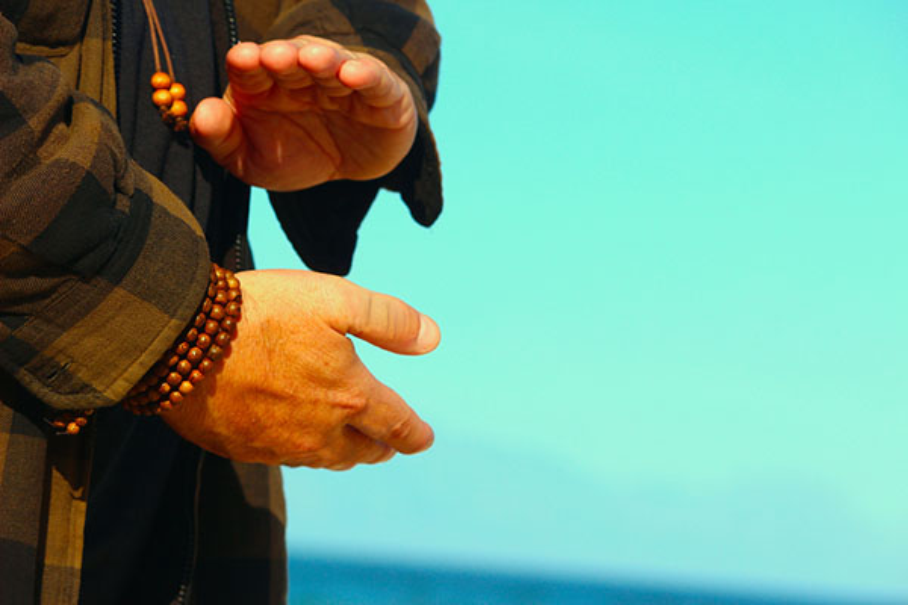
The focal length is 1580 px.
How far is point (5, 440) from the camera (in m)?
0.63
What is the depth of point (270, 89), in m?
0.73
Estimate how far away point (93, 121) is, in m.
0.61
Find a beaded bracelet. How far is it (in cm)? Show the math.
Pixel: (180, 356)
Edge pixels: (67, 433), (241, 298)
Apparent size = √((241 - 67)² + (433 - 298)²) = 220 px
Actual size ≈ 8.8 cm
Depth = focal length · actual size / apparent size = 1580 · 8.8 / 220 = 63.2 cm
